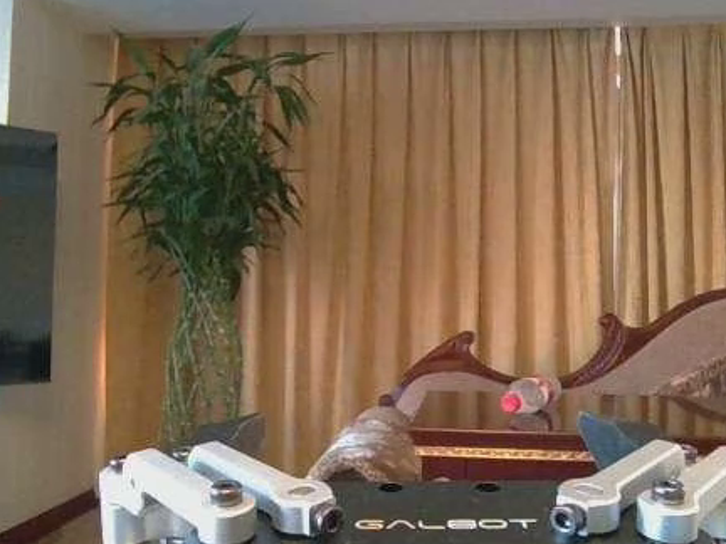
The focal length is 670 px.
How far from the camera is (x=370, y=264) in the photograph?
3159mm

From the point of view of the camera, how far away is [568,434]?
988 mm

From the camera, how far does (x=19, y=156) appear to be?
96.02 inches

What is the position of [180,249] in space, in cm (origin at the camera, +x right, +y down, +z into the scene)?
(-68.2, -8.6, 251.8)

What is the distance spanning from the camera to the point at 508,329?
3054mm

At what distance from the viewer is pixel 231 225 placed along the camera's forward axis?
8.339ft

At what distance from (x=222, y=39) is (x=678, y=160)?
82.18 inches

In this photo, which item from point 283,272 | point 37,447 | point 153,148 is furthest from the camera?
point 283,272

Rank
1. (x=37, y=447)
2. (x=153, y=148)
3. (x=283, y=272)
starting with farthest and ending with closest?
(x=283, y=272) > (x=37, y=447) > (x=153, y=148)

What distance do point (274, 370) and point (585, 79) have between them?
202.4 cm

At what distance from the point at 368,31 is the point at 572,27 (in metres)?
0.97

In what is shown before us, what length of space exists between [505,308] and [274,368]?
1132mm

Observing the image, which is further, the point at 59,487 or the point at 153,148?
the point at 59,487

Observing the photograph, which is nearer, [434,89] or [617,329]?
[617,329]

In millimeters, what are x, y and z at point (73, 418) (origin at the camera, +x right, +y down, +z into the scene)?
(-1325, 674, 3073)

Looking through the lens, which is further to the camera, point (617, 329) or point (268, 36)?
point (268, 36)

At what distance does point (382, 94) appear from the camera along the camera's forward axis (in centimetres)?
319.5

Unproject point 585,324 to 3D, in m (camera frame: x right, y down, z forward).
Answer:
(1.025, 0.243, 2.986)

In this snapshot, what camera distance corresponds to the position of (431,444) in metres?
1.00

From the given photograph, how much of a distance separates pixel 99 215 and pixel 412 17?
177.1 centimetres

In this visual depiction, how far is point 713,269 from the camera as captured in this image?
295.8cm

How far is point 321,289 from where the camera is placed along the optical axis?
10.451 feet

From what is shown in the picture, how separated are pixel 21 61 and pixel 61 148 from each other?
0.40m
